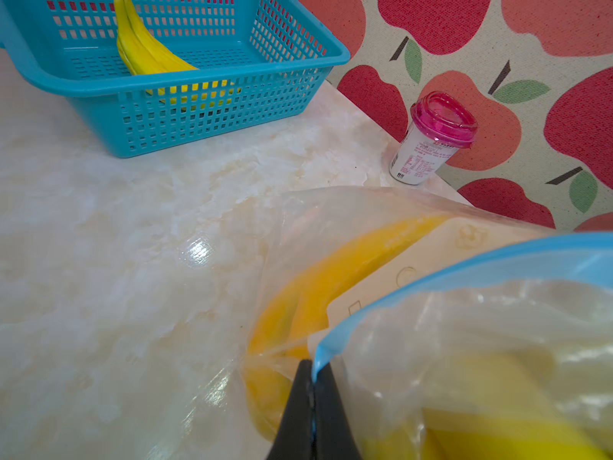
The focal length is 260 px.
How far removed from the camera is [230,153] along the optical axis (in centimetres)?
34.3

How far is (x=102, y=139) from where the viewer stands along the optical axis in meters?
0.260

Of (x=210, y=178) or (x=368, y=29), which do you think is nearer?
(x=210, y=178)

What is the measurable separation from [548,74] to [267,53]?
43.5 cm

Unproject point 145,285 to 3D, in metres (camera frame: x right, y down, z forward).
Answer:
(-0.143, 0.046, 0.235)

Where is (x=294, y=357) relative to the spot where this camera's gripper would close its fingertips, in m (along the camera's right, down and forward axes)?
(-0.008, 0.006, 0.022)

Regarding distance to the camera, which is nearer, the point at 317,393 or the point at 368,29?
the point at 317,393

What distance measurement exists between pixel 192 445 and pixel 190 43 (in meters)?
0.506

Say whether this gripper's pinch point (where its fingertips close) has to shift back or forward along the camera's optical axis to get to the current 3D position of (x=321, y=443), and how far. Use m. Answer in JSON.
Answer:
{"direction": "back", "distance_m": 0.035}

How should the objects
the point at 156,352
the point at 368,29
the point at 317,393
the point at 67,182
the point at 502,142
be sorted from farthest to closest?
the point at 368,29
the point at 502,142
the point at 67,182
the point at 156,352
the point at 317,393

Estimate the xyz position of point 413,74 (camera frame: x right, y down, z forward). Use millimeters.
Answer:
(200, -270, 469)

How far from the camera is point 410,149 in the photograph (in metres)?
0.372

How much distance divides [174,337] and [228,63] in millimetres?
414

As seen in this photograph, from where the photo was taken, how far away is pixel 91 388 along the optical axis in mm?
191

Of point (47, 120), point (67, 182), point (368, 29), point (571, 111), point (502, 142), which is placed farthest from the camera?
point (368, 29)

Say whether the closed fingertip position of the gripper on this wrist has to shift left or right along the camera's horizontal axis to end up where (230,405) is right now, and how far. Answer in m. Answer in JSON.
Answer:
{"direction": "left", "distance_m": 0.063}

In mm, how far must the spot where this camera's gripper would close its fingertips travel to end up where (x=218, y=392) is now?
155

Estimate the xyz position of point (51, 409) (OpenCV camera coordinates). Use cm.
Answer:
(-17.1, 11.3, 18.0)

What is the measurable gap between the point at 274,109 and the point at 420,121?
8.02 inches

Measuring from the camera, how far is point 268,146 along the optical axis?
372 mm

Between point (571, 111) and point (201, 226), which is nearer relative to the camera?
point (201, 226)

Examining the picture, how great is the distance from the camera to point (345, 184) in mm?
379

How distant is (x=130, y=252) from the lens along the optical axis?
24.5 centimetres

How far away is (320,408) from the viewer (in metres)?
0.071

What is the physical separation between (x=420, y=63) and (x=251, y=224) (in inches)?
16.29

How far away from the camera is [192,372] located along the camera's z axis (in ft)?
0.699

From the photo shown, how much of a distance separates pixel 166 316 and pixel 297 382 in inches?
7.40
